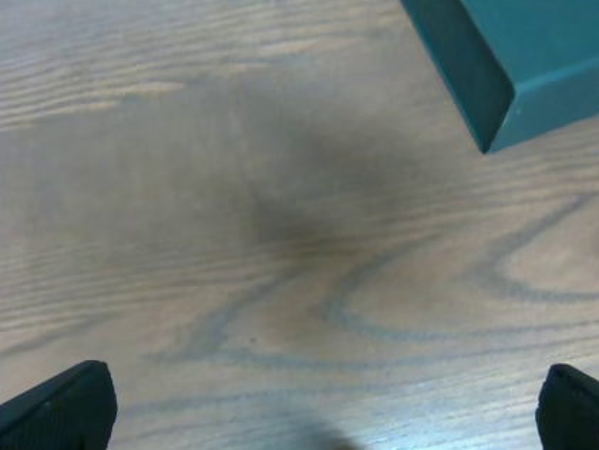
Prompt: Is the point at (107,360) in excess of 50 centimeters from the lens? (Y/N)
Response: N

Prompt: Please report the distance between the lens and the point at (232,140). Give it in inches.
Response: 14.8 inches

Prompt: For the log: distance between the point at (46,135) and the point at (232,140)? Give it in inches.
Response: 6.5 inches

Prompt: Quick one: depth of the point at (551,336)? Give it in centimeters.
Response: 29.7 centimeters

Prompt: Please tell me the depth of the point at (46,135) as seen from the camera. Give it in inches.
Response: 15.9 inches

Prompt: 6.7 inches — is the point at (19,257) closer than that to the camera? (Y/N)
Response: N

